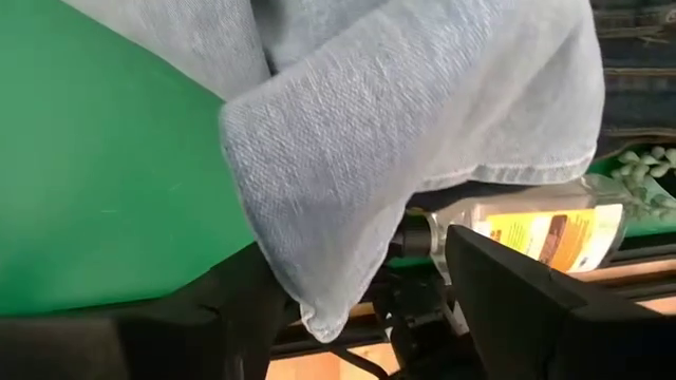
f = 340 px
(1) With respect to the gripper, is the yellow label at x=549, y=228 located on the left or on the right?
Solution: Right
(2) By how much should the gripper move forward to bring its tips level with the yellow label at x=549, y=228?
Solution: Around 13 centimetres
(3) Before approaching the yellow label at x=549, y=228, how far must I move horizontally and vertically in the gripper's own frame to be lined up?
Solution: 15 centimetres to the right; 6 centimetres down
